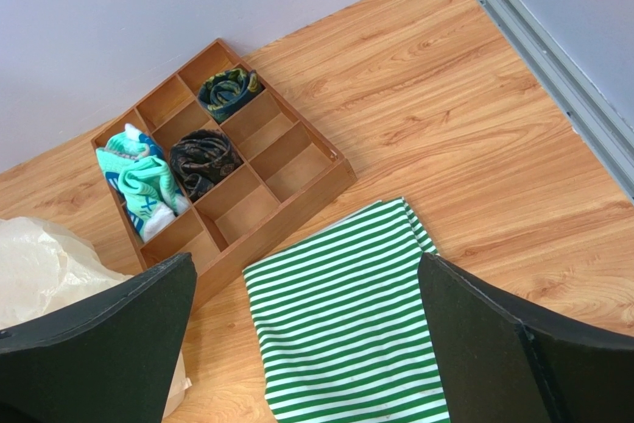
**Does the TCP fall short of the plastic bag at <12, 269> after 20 cm along its heading?
[a] Yes
[b] No**
b

**need to line the fingers up with the plastic bag at <12, 269>, which way, left or right?
[a] right
[b] left**
b

